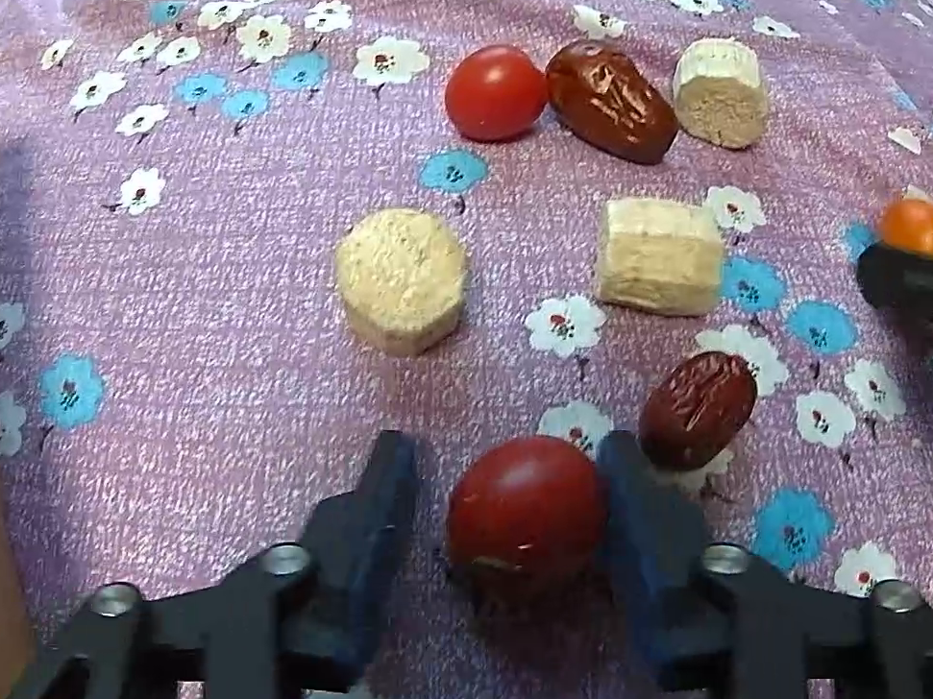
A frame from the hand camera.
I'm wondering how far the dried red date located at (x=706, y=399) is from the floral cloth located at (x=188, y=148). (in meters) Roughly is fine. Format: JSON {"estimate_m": 0.18}
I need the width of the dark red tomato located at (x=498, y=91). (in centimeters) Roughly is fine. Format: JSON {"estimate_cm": 3}
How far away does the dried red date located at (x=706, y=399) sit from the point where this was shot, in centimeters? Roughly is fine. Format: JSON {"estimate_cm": 12}
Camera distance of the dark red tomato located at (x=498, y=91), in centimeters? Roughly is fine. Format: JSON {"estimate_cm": 17}
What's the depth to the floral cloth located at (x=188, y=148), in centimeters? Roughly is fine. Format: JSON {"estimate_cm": 18}
